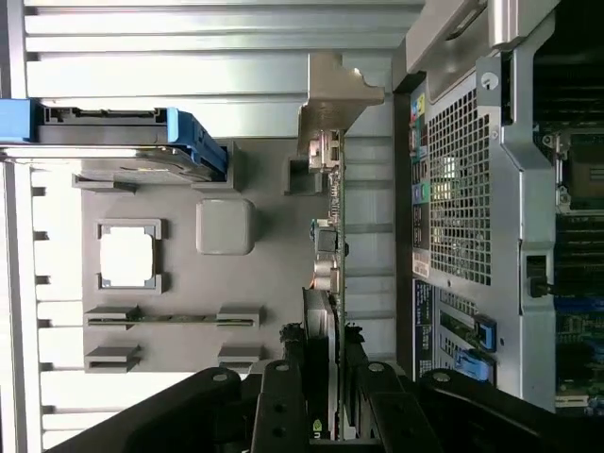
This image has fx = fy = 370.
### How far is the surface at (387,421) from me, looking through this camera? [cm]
7.8 centimetres

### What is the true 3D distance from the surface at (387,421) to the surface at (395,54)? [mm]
307 millimetres

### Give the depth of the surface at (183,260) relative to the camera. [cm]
32.8 centimetres

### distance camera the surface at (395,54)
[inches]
12.3 inches

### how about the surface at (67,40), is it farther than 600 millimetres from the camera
No

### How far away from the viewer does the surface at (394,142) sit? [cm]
32.0 centimetres

